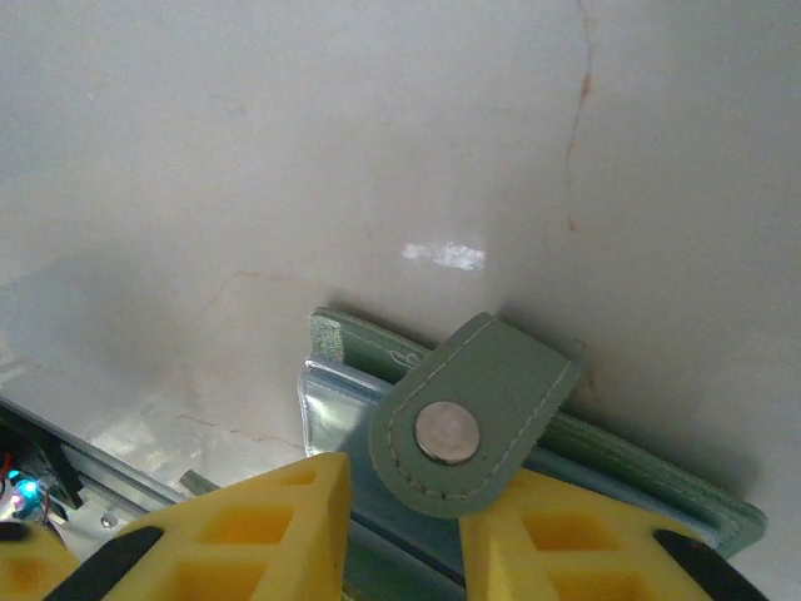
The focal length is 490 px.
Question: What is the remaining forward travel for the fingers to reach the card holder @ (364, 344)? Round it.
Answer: 3 cm.

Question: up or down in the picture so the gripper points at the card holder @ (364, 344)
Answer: Up.

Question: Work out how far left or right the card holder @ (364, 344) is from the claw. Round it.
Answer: Left: 1 cm.

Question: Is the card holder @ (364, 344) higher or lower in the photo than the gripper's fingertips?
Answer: Higher.

